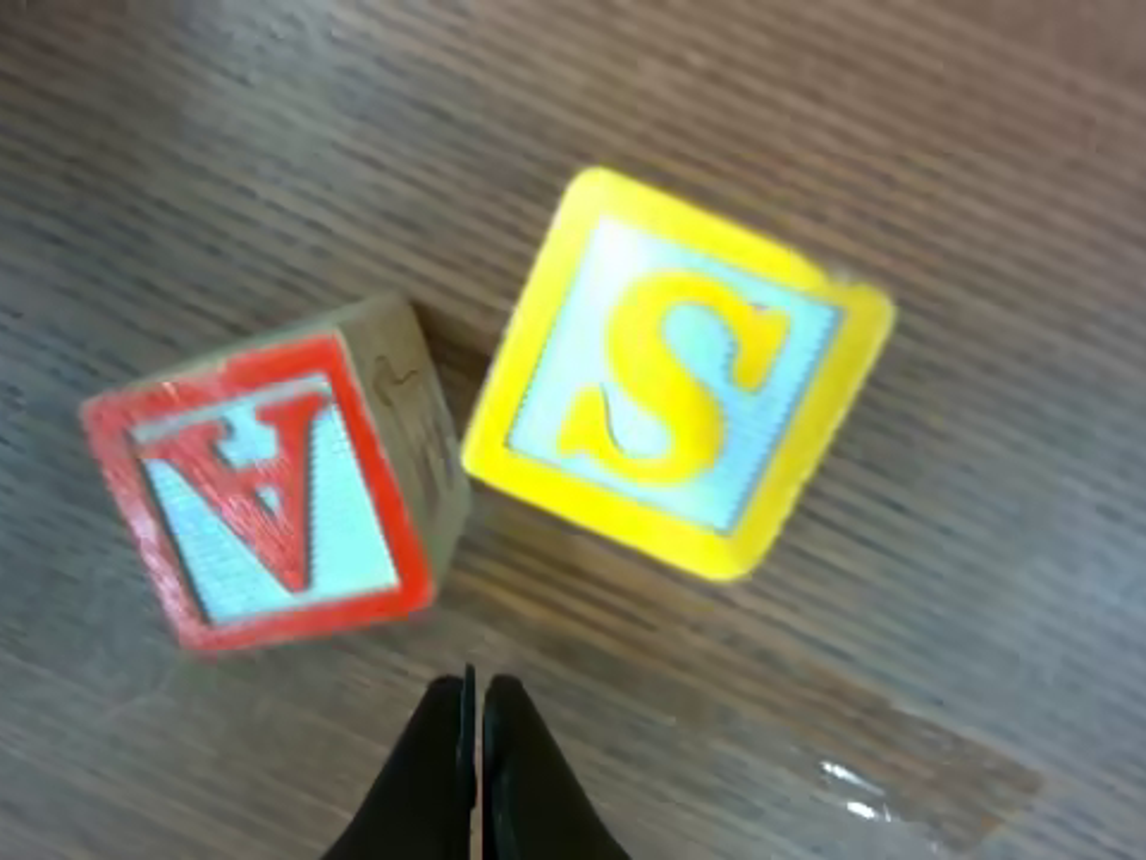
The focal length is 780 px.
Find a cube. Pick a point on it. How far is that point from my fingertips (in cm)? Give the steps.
Where the fingertips would meet: at (475, 712), depth ≈ 9.5 cm
Cube: at (688, 354), depth ≈ 6.8 cm
Forward = object depth - fingertip depth = 6.8 - 9.5 = -2.7 cm
Right of the fingertips ≈ 1.9 cm
Down from the fingertips ≈ -4.1 cm
Total distance = sqrt(forward^2 + right^2 + down^2) = sqrt((-2.7)^2 + 1.9^2 + (-4.1)^2) = 5.3 cm
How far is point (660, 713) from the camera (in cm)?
11.1
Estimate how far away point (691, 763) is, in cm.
11.3
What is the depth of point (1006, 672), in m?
0.103
